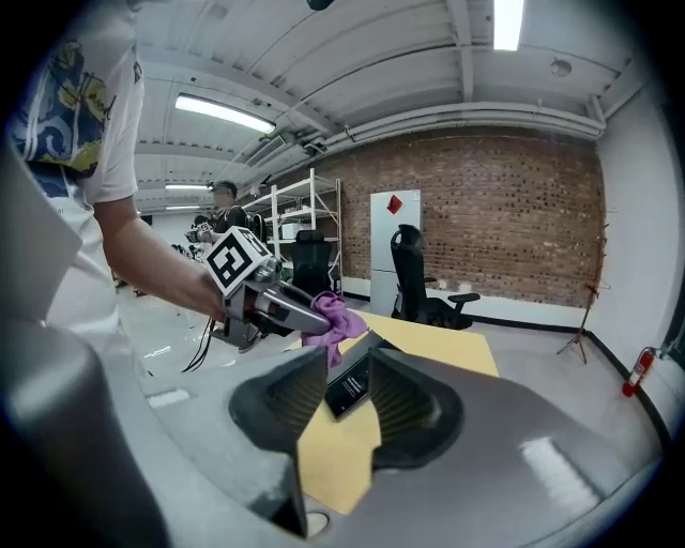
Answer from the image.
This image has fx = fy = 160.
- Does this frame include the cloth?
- Yes
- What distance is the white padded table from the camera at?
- Not visible
